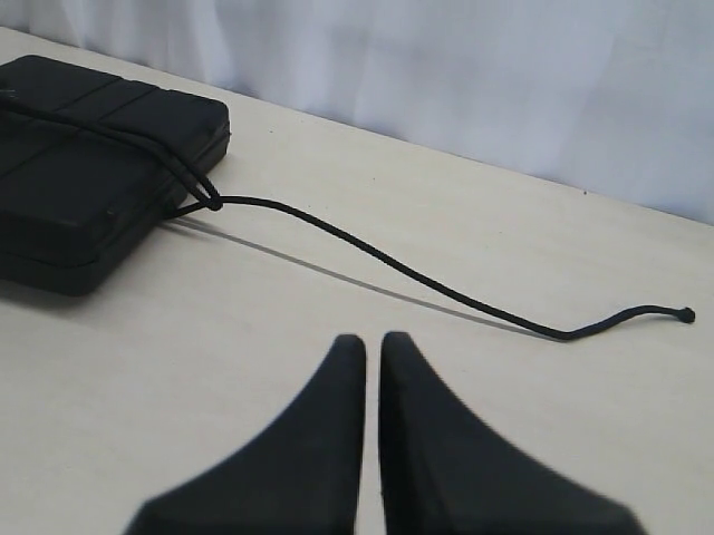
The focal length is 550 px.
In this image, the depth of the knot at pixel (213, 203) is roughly 44.6 cm.
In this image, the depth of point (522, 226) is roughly 58.6 cm.
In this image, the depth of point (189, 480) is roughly 28.0 cm.
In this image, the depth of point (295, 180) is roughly 57.4 cm.
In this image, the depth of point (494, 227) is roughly 57.2 cm.
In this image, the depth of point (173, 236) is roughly 45.2 cm.
